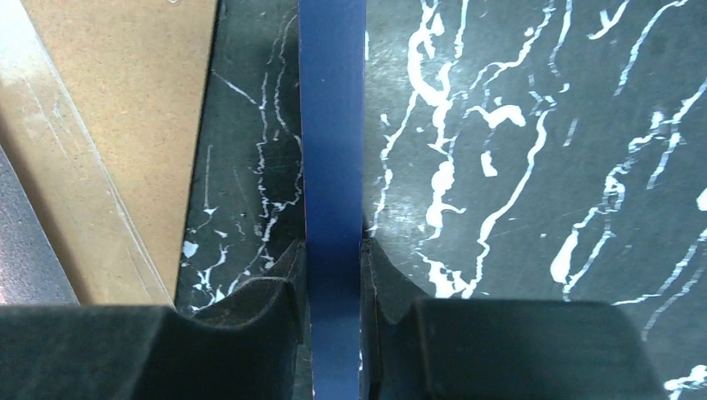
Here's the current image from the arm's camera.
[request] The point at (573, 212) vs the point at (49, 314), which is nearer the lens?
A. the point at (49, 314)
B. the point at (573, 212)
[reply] A
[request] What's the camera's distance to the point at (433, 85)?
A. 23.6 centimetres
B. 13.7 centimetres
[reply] B
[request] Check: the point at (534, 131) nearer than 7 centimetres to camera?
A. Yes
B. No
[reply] B
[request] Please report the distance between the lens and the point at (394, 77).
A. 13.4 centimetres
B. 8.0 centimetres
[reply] A
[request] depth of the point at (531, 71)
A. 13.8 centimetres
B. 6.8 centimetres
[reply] A
